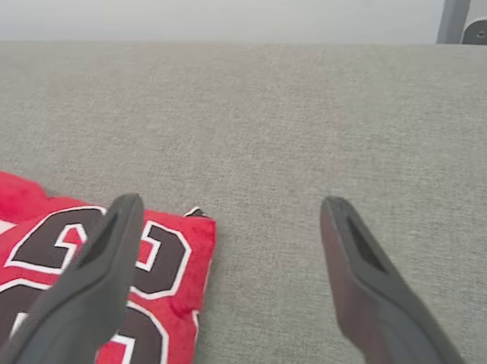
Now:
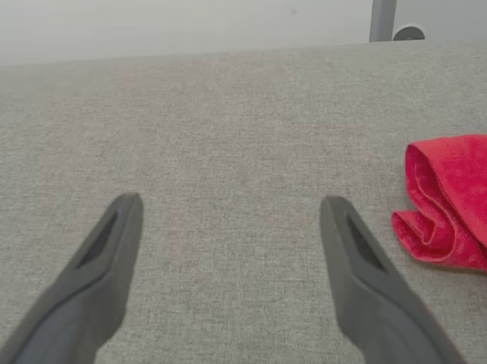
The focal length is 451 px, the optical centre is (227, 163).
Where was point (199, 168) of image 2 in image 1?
[252, 172]
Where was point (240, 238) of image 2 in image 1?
[284, 248]
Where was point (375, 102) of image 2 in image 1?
[432, 118]
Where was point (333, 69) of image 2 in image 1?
[394, 76]
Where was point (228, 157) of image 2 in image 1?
[280, 164]
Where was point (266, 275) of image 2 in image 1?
[305, 288]
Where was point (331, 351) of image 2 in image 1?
out of view
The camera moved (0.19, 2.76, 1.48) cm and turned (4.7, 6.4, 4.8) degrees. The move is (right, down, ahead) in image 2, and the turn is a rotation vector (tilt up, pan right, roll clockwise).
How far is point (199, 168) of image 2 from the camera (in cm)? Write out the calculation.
Match in image 1: (252, 172)
Lens distortion: small
Corrected for the turn = (252, 172) rotated by (-4.7, -6.4, -4.8) degrees = (204, 209)
Disparity in y = 209 - 168 = 41 px
Pixels from centre = 209 - 163 = 46 px
Depth = (focal length · move down - pixels from centre · move ahead) / disparity = (451 · 2.76 - 46 · 1.48) / 41 = (1244.76 - 68.08) / 41 = 1176.68 / 41 = 28.7 cm
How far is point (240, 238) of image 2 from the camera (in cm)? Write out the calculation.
Match in image 1: (284, 248)
Lens distortion: small
Corrected for the turn = (284, 248) rotated by (-4.7, -6.4, -4.8) degrees = (242, 283)
Disparity in y = 283 - 238 = 45 px
Pixels from centre = 283 - 163 = 120 px
Depth = (focal length · move down - pixels from centre · move ahead) / disparity = (451 · 2.76 - 120 · 1.48) / 45 = (1244.76 - 177.6) / 45 = 1067.16 / 45 = 23.7 cm
